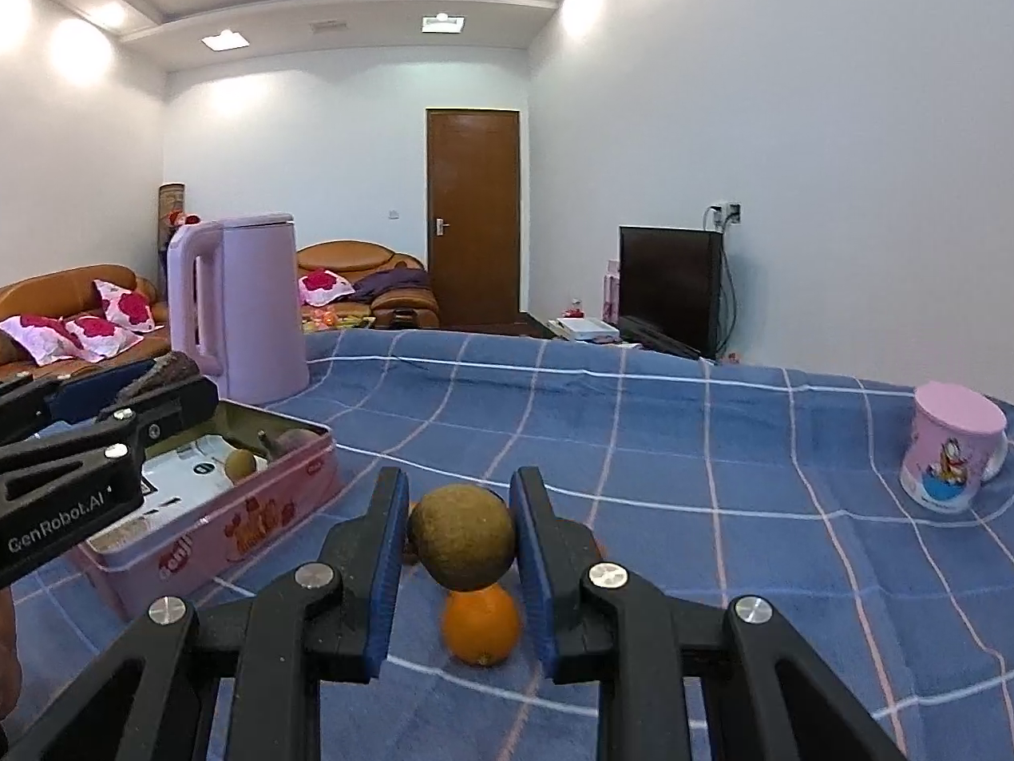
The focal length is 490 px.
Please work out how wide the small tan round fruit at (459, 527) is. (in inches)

approx. 0.9 inches

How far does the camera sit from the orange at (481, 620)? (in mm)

approx. 193 millimetres

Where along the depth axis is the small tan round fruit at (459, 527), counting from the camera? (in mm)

approx. 100 millimetres

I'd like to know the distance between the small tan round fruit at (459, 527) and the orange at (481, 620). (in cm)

approx. 12.3 centimetres

